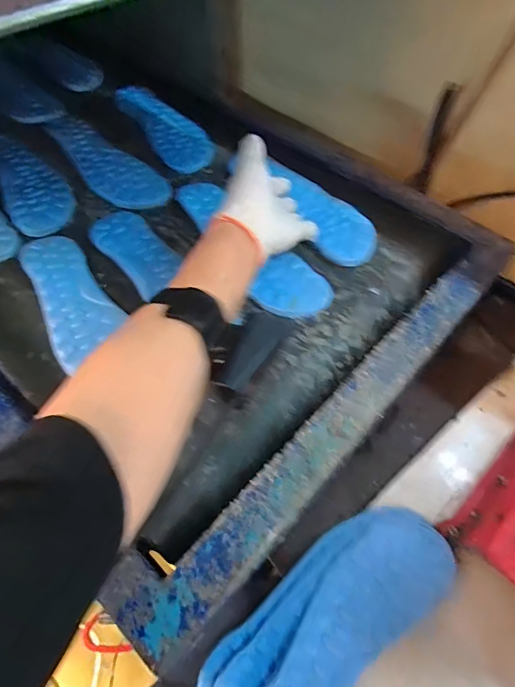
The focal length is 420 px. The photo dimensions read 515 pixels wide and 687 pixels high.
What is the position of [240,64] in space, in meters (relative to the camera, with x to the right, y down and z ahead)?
(-0.027, -0.439, 0.667)

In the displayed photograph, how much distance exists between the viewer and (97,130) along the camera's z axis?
659 millimetres

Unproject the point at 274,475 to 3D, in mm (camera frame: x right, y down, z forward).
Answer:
(15, 116, 373)

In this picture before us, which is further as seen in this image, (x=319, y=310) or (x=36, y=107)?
(x=36, y=107)

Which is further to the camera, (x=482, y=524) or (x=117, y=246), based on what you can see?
(x=117, y=246)

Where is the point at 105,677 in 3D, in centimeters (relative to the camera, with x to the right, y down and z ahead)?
(-21.2, 46.5, 59.0)

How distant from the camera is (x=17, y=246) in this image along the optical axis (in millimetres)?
531

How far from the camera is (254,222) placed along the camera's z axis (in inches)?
15.39

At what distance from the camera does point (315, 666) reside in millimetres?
361

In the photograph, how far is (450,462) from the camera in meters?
0.49

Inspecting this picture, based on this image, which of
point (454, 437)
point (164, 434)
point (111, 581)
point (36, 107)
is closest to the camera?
point (164, 434)

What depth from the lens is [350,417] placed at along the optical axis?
40.7 centimetres

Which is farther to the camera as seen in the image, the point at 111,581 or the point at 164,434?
the point at 111,581

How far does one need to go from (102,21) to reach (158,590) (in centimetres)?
82.6

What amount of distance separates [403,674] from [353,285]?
38.6cm

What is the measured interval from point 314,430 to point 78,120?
0.61 meters

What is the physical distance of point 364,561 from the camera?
0.41 metres

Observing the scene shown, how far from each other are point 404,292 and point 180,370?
0.32 metres

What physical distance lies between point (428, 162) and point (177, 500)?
514 mm

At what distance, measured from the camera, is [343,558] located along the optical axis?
1.350 feet

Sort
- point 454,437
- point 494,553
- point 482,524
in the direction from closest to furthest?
point 494,553 → point 482,524 → point 454,437

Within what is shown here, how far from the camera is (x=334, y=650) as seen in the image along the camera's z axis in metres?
0.37

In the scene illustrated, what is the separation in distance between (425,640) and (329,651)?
101mm
